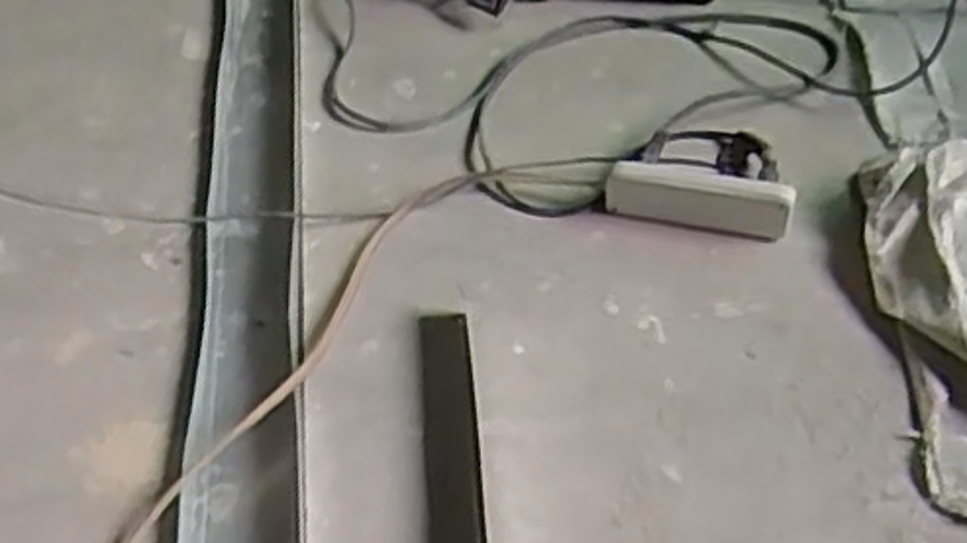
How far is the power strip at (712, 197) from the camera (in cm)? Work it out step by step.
Opposite edges: (606, 181), (792, 213)
True size ~ 15.2 cm
Apparent size = sqrt((792 - 606)**2 + (213 - 181)**2) = 189 px
Focal length ~ 1120 px
Depth = focal length * true size / apparent size = 1120 * 15.2 / 189 = 90.1 cm
